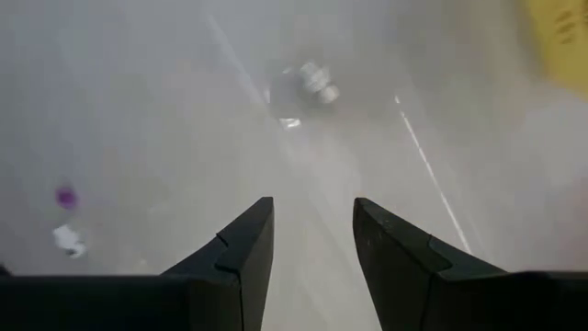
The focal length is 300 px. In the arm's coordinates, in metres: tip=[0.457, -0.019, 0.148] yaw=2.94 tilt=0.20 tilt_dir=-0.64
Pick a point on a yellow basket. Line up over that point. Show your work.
Yellow basket: pixel (558, 15)
Spot straight below the gripper: (337, 140)
Offset right in the picture ≈ 0.125 m
Offset up in the picture ≈ 0.085 m
Picture right, in the arm's axes = (cos(yaw), sin(yaw)) = (cos(2.94), sin(2.94)) = (-0.980, 0.200)
Picture up, in the arm's axes = (-sin(yaw), cos(yaw)) = (-0.200, -0.980)
Move = offset right * picture right + offset up * picture up = 0.125 * (-0.980, 0.200) + 0.085 * (-0.200, -0.980) = (-0.140, -0.058) m
Goal = tip + move = (0.457, -0.019) + (-0.140, -0.058) = (0.317, -0.077) m
Distance to move = sqrt((-0.140)^2 + (-0.058)^2) = 0.152 m
Lined up to begin with (within 0.02 m)? 0.152 >= 0.02, so no
